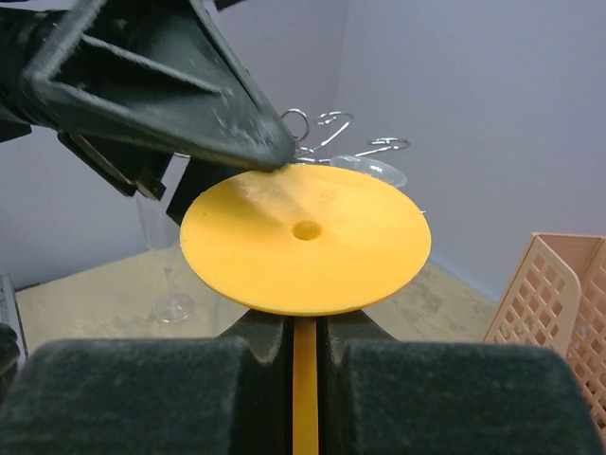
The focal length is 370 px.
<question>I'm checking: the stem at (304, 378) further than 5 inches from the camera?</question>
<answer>No</answer>
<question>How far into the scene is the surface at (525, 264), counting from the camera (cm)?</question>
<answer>40.9</answer>
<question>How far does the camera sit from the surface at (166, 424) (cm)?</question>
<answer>3.0</answer>
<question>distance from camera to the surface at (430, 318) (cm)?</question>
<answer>66.3</answer>
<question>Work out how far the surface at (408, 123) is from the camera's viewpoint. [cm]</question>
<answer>79.1</answer>
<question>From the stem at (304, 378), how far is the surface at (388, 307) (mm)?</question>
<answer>616</answer>
